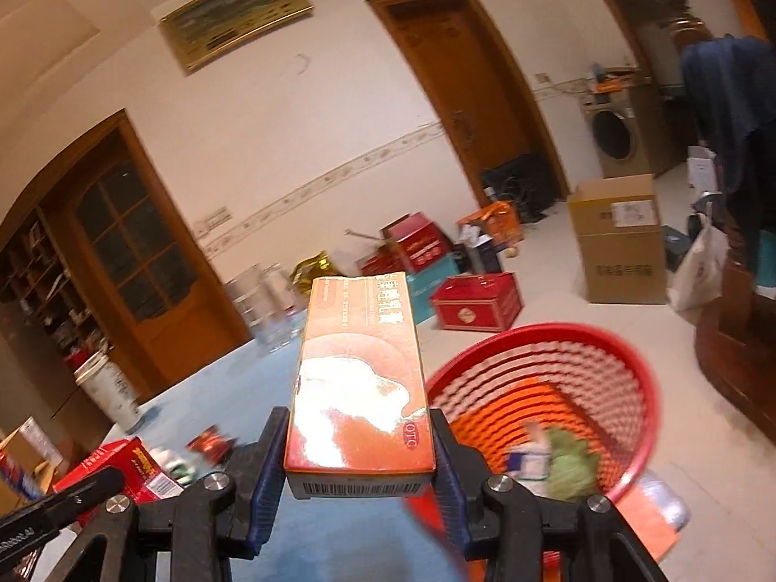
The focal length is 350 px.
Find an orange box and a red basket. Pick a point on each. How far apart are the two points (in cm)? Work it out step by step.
Orange box: at (360, 382), depth ≈ 11.7 cm
Red basket: at (612, 354), depth ≈ 22.3 cm
Difference across the image ≈ 20.8 cm
Depth difference = 22.3 - 11.7 = 10.6 cm
Distance = √(difference across the image² + depth difference²) = √(20.8² + 10.6²) = 23.3 cm
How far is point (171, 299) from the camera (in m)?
2.404
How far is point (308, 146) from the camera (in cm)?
199.2
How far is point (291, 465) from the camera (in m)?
0.096
